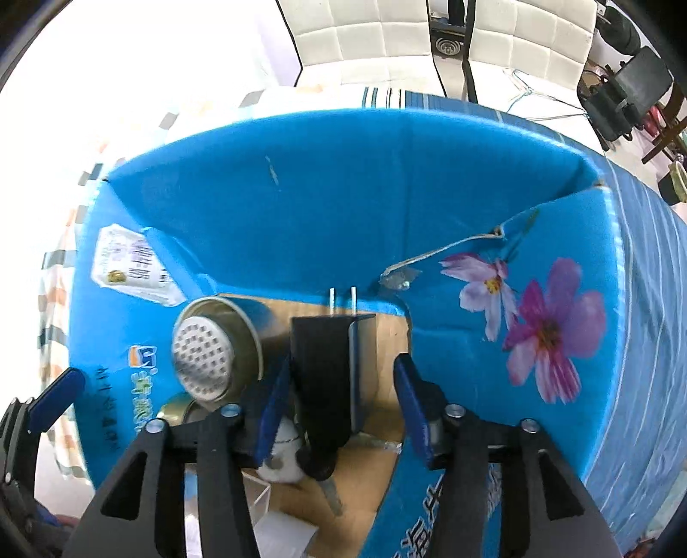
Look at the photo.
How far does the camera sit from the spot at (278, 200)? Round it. 0.10 m
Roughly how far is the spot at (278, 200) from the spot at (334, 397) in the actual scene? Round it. 0.09 m
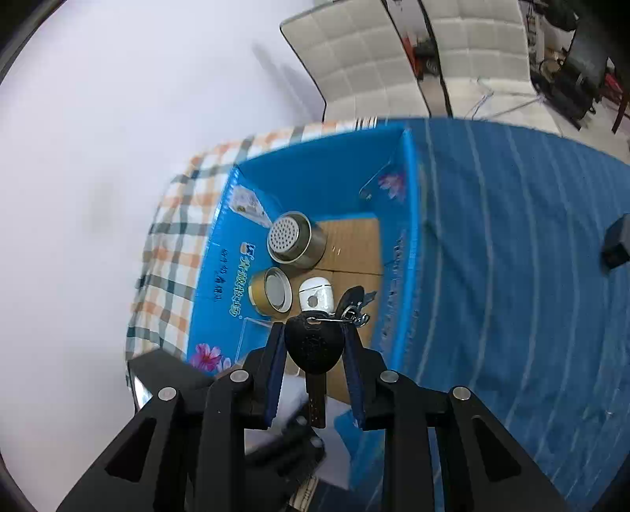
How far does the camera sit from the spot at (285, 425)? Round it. 0.17 m
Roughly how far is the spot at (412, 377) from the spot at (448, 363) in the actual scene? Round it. 0.04 m
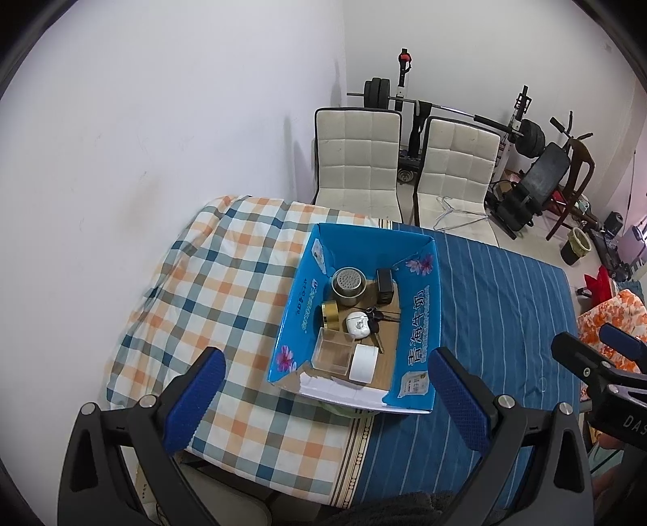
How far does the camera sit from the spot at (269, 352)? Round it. 0.47 m
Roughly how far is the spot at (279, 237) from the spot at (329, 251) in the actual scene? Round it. 0.17 m
